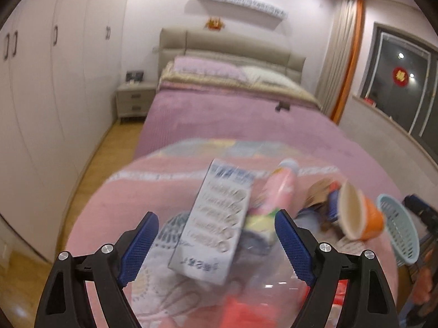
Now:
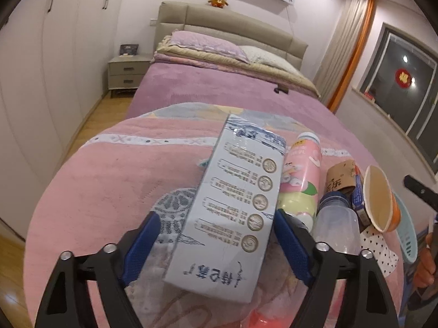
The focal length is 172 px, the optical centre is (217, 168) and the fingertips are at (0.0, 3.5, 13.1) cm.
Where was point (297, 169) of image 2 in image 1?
[269, 195]
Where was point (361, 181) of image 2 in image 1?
[338, 195]
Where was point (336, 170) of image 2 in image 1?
[314, 188]
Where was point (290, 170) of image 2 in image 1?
[263, 196]
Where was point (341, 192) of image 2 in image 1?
[314, 207]
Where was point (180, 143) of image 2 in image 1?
[181, 178]
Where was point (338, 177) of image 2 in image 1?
[313, 194]
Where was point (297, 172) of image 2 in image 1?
[269, 197]
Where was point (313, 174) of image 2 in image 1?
[282, 198]
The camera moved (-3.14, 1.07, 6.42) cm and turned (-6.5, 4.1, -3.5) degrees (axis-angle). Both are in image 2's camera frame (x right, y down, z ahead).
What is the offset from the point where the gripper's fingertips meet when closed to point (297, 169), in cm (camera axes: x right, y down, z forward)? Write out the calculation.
In image 1: (269, 195)
Lens distortion: too large to triangulate
Depth ≈ 15.5 cm
Right of the camera ≈ 7.7 cm
Down from the camera ≈ 0.1 cm
From the fingertips = (right, down, depth) - fingertips = (7.7, 0.1, 15.5) - (0.0, 3.5, 13.1) = (7.7, -3.4, 2.4) cm
Between the fingers? no
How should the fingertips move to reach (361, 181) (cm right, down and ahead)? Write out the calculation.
In image 1: (338, 195)
Lens distortion: too large to triangulate
Depth ≈ 19.5 cm
Right of the camera ≈ 22.0 cm
Down from the camera ≈ 2.0 cm
From the fingertips = (right, down, depth) - fingertips = (22.0, 2.0, 19.5) - (0.0, 3.5, 13.1) = (22.0, -1.5, 6.4) cm
Between the fingers? no
